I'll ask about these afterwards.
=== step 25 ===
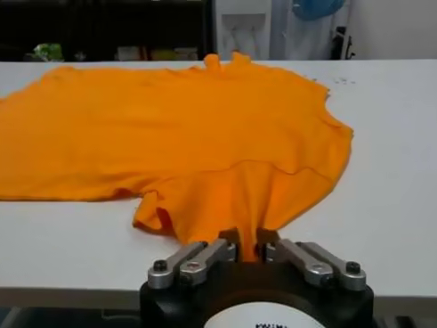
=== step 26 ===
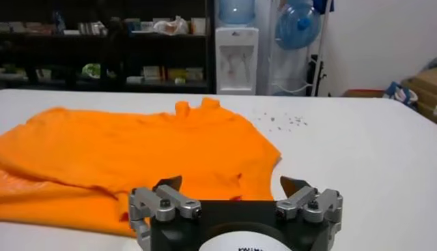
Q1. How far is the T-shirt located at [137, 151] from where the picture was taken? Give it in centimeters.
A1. 39.1

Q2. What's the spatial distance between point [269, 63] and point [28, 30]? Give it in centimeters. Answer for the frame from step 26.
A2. 203.7

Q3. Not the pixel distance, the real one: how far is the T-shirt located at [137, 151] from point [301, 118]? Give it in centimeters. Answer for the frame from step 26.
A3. 34.8

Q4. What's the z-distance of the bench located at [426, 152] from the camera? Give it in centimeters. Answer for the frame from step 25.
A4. 32.0

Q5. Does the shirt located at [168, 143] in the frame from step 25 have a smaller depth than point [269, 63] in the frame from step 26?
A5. Yes

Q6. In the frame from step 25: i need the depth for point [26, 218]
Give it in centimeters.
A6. 25.8

